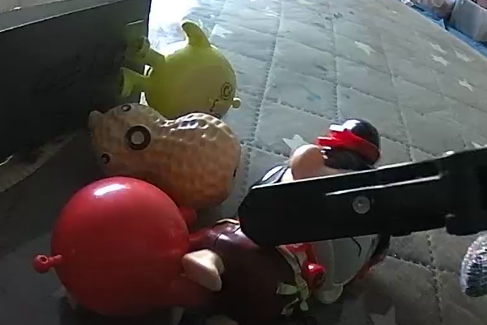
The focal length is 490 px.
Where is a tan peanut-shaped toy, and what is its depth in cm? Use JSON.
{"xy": [170, 152], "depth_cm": 19.0}
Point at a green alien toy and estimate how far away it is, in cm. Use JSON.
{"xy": [193, 73], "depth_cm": 23.2}
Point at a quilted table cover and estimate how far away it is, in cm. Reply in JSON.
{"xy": [364, 57], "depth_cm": 41.0}
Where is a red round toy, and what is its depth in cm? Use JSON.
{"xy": [118, 244], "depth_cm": 14.3}
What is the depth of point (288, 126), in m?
0.297
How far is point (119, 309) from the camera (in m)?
0.149
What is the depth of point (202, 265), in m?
0.147
